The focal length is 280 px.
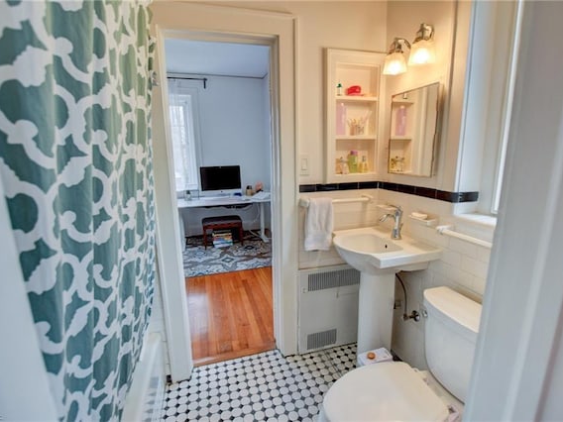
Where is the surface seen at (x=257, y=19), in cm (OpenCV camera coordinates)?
(-13, -100, 147)

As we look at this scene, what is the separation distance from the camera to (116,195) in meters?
0.78

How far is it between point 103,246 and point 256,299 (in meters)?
2.14

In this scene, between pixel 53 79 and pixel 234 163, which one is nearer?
pixel 53 79

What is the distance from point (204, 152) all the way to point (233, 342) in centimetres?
298

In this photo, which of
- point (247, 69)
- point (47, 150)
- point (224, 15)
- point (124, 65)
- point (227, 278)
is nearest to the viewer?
point (47, 150)

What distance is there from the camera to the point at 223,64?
3577 mm

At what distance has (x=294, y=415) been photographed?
4.99ft

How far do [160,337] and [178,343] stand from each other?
19 centimetres

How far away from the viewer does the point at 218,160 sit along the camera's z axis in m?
4.36

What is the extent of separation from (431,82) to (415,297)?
4.01 ft

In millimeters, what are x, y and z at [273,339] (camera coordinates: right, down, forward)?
(-63, 980, 2145)

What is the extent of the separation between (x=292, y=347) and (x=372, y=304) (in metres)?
0.69

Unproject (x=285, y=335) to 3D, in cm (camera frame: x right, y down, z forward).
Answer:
(3, 85, 192)

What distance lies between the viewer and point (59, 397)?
0.52 m

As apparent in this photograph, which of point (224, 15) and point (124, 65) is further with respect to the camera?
point (224, 15)

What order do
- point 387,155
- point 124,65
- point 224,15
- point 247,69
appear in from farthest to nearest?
point 247,69, point 387,155, point 224,15, point 124,65

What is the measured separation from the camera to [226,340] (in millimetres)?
2151

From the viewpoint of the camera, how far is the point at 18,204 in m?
0.45

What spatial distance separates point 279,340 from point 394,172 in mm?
1393

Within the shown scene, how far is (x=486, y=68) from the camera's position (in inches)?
50.6

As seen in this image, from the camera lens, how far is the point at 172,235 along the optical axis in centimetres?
160

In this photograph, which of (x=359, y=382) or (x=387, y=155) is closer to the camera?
(x=359, y=382)
